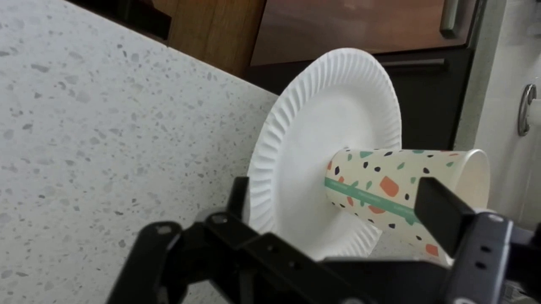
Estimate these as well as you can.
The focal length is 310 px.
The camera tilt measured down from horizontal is 48°.
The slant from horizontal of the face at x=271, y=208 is 22°.
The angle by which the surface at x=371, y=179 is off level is 84°.
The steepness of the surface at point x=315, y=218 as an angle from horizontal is 0°.
